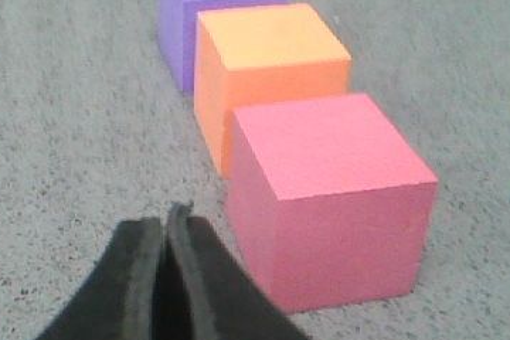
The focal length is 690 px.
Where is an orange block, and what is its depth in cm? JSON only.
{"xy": [275, 53], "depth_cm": 31.6}
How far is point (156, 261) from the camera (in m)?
0.102
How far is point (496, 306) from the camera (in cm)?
26.9
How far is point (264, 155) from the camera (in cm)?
25.8
